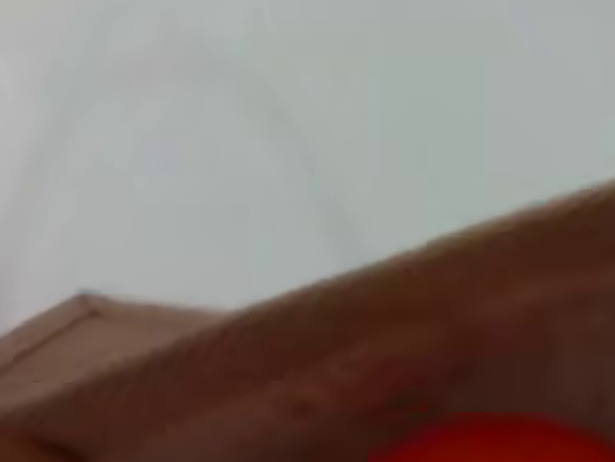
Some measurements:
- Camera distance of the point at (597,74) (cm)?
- 52 centimeters
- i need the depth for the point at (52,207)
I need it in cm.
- 48 centimeters
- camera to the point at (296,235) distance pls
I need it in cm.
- 46 centimeters
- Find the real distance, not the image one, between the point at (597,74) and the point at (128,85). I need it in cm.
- 22 centimeters
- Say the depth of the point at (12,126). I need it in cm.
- 51 centimeters
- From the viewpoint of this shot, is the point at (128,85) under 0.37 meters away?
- no
